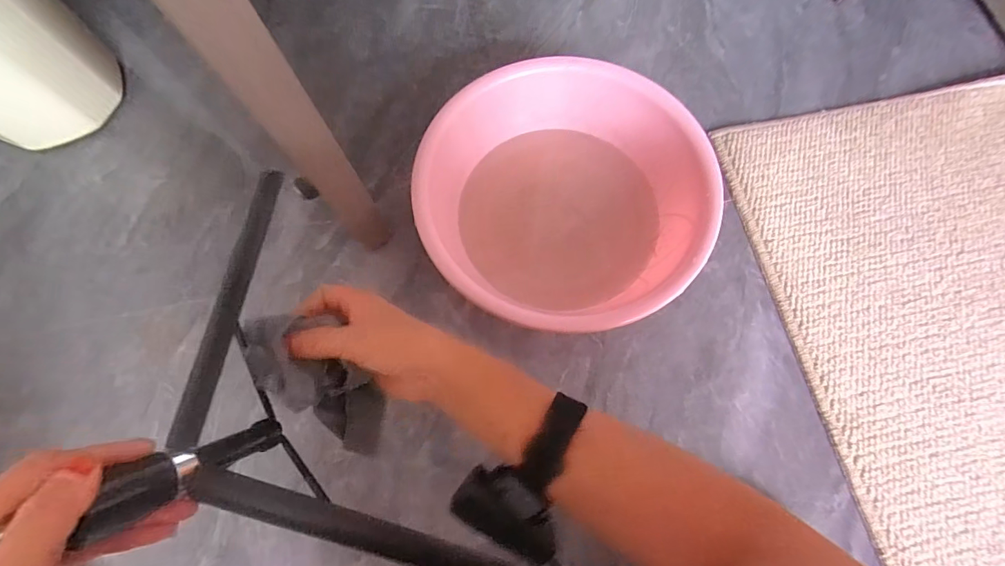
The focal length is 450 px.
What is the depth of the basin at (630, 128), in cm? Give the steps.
Edges: (409, 194), (722, 194)
Real span: about 42.3 cm
Span in pixels = 722 - 409 = 313 px
Depth = focal length * real span / span in pixels = 450 * 42.3 / 313 = 60.8 cm
